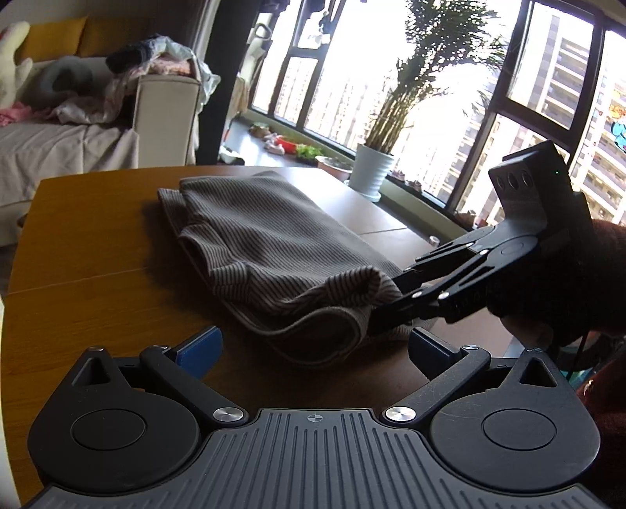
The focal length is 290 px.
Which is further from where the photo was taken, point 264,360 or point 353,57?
point 353,57

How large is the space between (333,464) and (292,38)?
13.370 ft

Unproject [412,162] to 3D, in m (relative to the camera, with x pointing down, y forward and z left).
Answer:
(-0.793, 2.222, -0.810)

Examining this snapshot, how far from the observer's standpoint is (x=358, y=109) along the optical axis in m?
2.580

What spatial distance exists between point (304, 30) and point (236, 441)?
3.939 metres

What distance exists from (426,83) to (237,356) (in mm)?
2284

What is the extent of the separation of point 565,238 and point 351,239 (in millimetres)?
234

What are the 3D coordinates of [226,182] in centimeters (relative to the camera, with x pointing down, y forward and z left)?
(-9.3, 33.6, 10.6)

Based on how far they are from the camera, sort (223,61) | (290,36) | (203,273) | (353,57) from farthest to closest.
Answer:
(290,36) > (353,57) > (223,61) > (203,273)

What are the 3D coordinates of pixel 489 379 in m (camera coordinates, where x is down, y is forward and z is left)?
(0.042, 0.082, -0.061)

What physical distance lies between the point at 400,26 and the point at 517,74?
1.150 meters

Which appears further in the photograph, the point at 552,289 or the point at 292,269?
the point at 292,269

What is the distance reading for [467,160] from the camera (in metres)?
1.867

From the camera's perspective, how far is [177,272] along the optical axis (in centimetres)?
25.0

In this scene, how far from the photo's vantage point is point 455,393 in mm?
70

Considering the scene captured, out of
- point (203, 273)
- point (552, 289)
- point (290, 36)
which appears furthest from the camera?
point (290, 36)

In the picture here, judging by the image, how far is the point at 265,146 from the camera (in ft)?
9.181

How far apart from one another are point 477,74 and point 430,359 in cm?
230.7

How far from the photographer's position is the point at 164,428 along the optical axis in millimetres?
49

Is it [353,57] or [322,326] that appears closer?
[322,326]

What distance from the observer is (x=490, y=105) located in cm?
160.4

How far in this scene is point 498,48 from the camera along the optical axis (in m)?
1.347

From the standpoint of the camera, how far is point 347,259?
0.978ft
